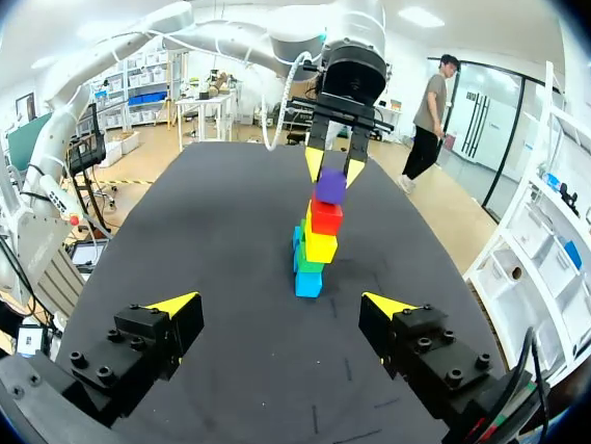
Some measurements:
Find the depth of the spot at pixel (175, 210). Close to 39.1 cm.
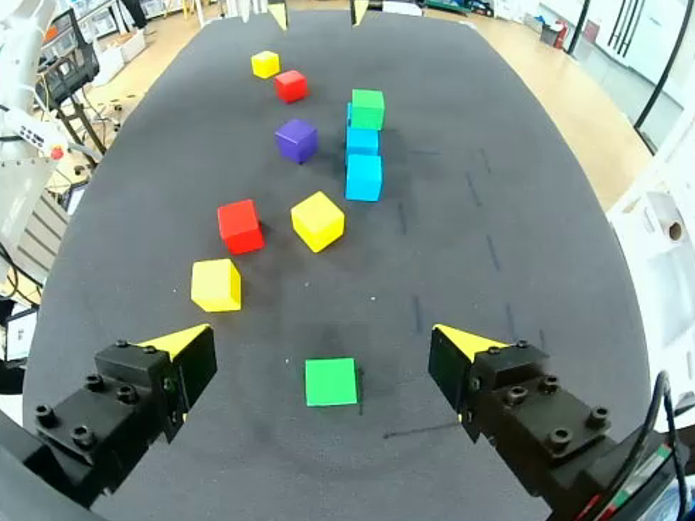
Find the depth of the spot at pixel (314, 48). Close to 41.9 cm.
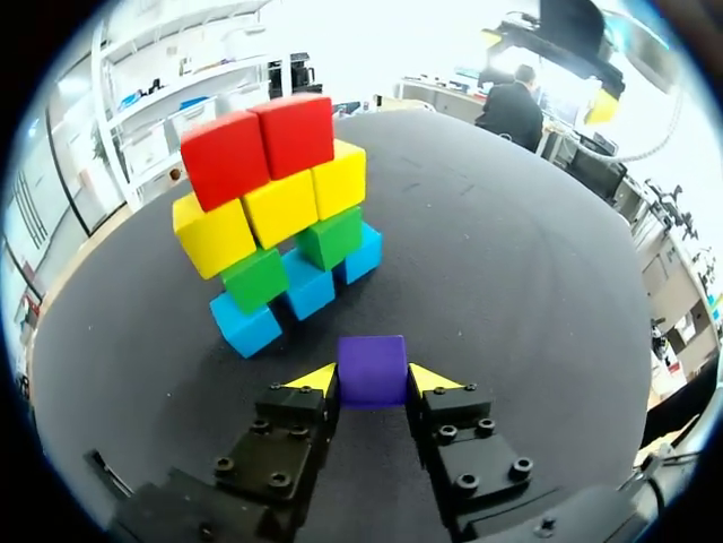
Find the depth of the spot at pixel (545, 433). Close to 9.9 cm.
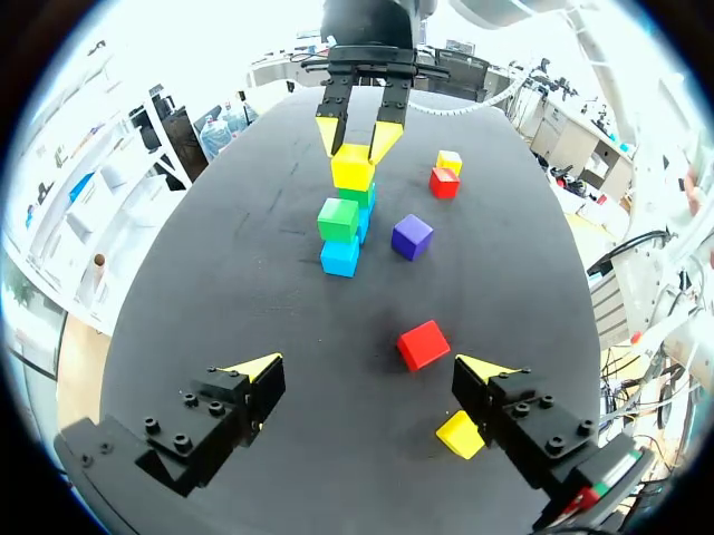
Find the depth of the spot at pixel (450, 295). Close to 22.6 cm.
